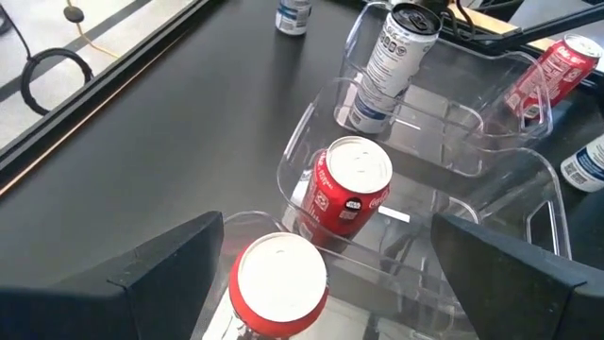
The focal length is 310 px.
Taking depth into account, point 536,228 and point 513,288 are 292 millimeters apart.
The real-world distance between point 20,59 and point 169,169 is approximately 1691 millimeters.
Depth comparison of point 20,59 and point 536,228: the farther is point 20,59.
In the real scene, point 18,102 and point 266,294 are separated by 1688 millimeters, point to point.
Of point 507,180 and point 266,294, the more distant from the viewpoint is point 507,180.
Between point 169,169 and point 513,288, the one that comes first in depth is point 513,288.
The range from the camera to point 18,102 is 1300 millimeters.
